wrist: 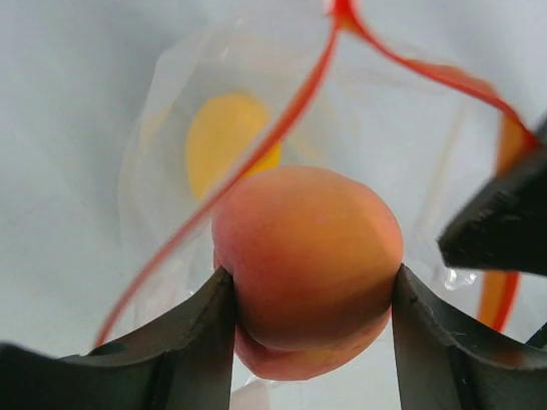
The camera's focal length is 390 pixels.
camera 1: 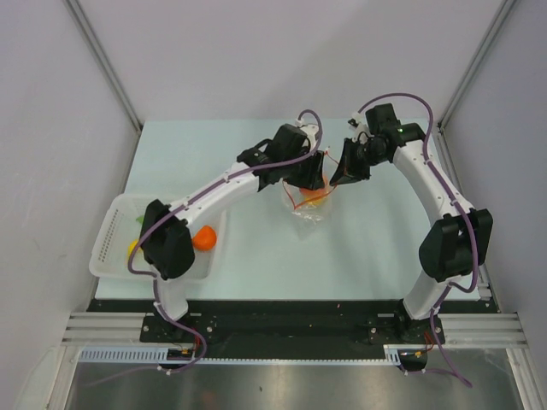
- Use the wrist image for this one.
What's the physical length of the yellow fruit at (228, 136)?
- 8.0 cm.
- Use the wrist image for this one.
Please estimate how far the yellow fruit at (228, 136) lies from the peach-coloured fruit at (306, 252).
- 22.0 cm.
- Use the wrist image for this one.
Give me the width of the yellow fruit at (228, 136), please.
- 4.4 cm.
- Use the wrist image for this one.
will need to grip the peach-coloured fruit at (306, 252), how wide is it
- 5.7 cm.
